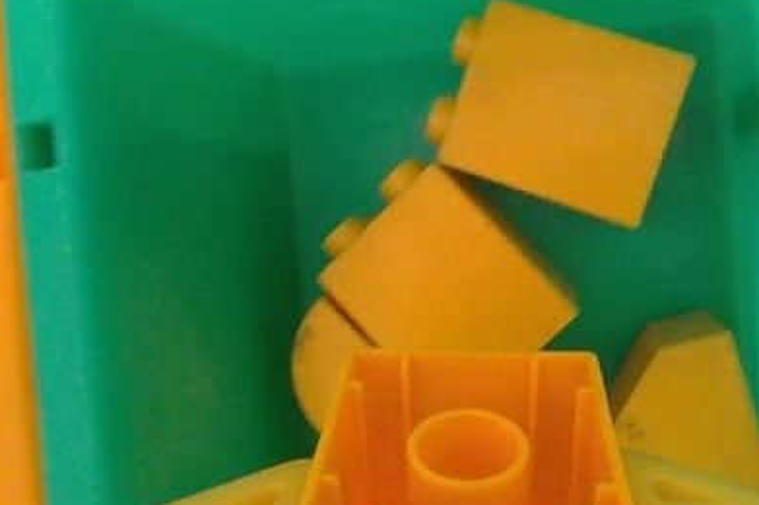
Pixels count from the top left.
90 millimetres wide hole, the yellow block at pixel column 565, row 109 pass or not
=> yes
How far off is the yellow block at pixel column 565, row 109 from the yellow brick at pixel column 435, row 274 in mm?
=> 38 millimetres
